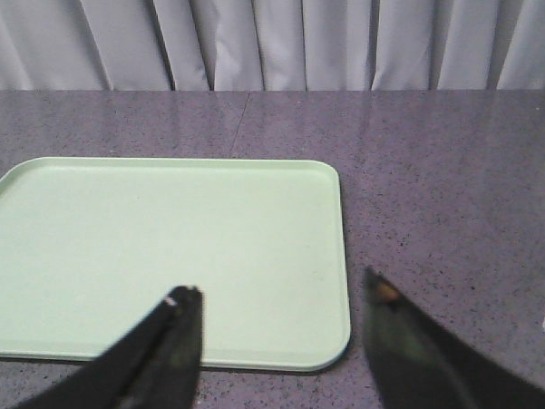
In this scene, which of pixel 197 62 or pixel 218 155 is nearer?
pixel 218 155

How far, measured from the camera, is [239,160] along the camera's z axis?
51.7 cm

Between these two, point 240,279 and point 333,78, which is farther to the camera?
point 333,78

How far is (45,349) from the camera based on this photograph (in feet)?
1.084

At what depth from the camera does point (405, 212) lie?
45.5cm

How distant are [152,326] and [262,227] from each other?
346 millimetres

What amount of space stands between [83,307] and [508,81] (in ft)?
2.170

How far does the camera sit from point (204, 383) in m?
0.313

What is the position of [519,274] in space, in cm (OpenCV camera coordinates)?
(20.8, 5.9, 38.2)

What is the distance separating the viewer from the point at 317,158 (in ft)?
1.792

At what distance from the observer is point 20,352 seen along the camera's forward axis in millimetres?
328

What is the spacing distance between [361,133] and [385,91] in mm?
151

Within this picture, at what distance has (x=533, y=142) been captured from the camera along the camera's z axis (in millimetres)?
556

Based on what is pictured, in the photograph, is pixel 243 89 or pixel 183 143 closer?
pixel 183 143

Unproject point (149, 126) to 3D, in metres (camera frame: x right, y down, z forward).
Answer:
(-0.175, -0.111, 0.631)

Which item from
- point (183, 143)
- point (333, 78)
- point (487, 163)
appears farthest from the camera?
point (333, 78)

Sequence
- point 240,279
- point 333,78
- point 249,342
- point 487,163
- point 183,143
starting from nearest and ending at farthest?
1. point 249,342
2. point 240,279
3. point 487,163
4. point 183,143
5. point 333,78

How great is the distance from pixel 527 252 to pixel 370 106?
1.073 ft

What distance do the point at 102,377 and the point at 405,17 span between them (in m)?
0.687

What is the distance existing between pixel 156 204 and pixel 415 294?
0.267m

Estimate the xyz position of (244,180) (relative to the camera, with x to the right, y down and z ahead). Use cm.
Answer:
(-3.2, -2.7, 50.1)

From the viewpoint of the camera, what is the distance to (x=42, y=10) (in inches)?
26.85

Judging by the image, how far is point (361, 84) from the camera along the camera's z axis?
0.723 m
